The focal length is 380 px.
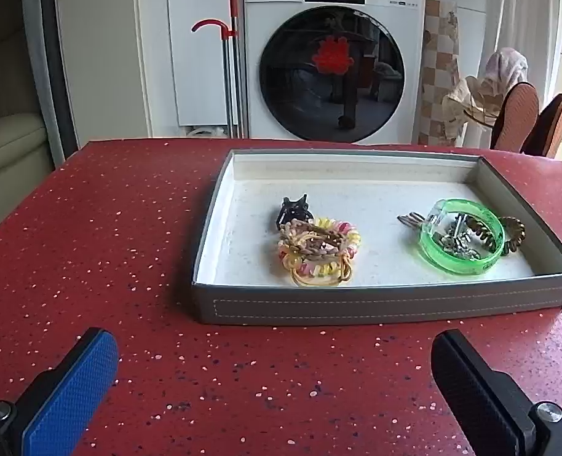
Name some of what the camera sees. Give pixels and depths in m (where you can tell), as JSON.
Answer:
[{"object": "black hair clip", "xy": [293, 209], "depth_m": 0.330}, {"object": "red table", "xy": [209, 447], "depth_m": 0.172}, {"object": "brown coil hair tie", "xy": [513, 230]}, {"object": "green bangle", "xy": [461, 235]}, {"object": "grey tray", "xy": [387, 309], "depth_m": 0.234}]

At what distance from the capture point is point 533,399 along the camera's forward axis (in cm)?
18.1

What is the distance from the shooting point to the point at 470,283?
22.2 centimetres

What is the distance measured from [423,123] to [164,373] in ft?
4.483

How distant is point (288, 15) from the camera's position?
3.560 ft

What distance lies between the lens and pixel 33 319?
0.237 metres

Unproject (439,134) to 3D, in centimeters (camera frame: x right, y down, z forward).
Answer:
(60.5, -35.5, 132.9)

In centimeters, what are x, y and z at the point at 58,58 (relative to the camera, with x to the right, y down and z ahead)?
(-65.9, -50.2, 90.1)

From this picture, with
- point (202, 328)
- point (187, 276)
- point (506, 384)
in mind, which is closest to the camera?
point (506, 384)

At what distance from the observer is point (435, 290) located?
223mm

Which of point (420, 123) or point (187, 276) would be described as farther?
point (420, 123)

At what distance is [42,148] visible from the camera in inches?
41.19

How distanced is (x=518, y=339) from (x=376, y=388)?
0.376 ft

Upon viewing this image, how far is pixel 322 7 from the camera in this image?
1066 millimetres

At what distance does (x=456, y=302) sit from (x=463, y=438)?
0.093m

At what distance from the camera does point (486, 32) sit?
1057 millimetres

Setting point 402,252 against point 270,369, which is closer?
point 270,369

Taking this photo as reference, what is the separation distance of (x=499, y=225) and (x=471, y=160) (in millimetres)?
139
